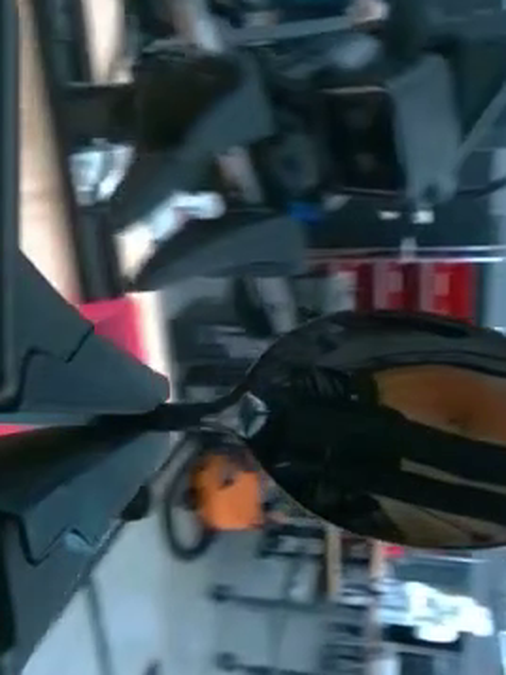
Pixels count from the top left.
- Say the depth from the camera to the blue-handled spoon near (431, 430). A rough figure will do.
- Approximately 10 cm
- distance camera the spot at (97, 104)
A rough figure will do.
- Approximately 58 cm
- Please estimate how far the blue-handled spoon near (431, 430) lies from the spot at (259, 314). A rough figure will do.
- Approximately 21 cm
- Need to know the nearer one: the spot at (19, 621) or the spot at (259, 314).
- The spot at (19, 621)
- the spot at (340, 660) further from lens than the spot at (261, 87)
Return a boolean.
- True
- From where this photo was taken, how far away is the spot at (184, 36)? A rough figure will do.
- Approximately 24 cm
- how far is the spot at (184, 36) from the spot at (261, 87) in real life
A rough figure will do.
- Approximately 4 cm
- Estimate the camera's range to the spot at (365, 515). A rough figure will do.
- Approximately 10 cm
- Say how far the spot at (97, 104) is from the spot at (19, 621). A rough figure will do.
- Approximately 59 cm
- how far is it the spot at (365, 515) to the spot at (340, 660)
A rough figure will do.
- Approximately 564 cm
